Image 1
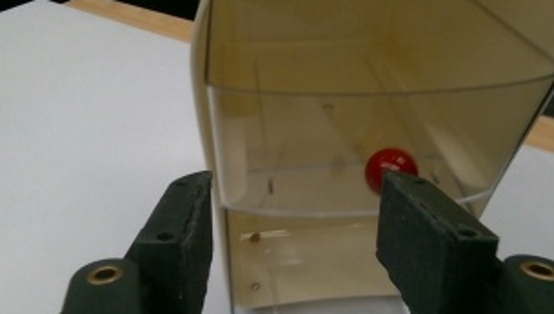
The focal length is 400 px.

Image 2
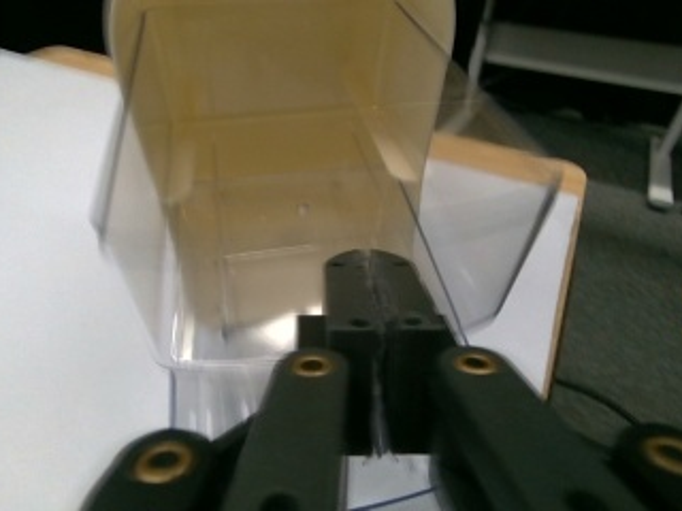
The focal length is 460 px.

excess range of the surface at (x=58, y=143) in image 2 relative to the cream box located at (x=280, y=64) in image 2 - 189 mm
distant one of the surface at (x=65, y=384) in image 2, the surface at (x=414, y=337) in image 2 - the surface at (x=65, y=384) in image 2
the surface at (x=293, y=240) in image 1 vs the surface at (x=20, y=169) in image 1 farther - the surface at (x=20, y=169) in image 1
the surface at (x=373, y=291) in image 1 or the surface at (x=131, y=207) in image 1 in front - the surface at (x=373, y=291) in image 1
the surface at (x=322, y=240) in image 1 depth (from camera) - 266 mm
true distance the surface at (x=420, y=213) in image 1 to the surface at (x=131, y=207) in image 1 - 263 mm
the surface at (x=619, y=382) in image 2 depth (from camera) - 1047 mm
